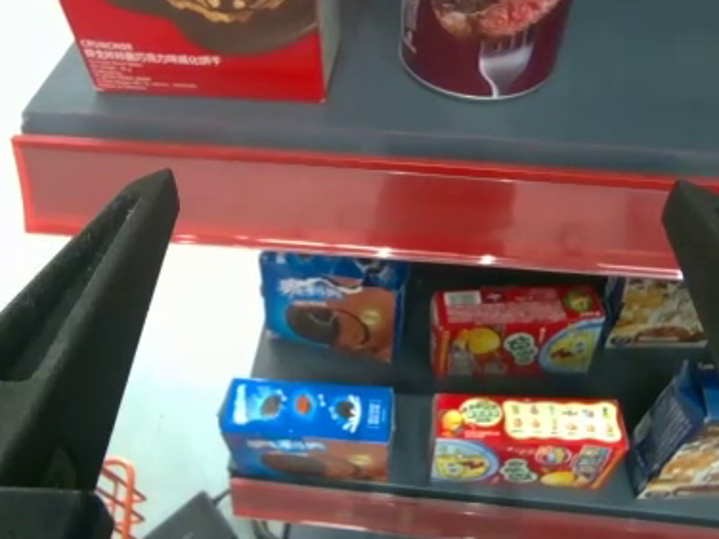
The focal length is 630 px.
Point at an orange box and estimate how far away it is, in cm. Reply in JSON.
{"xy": [547, 442], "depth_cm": 46.8}
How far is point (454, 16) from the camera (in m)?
0.220
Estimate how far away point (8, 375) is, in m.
0.082
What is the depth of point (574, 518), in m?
0.508
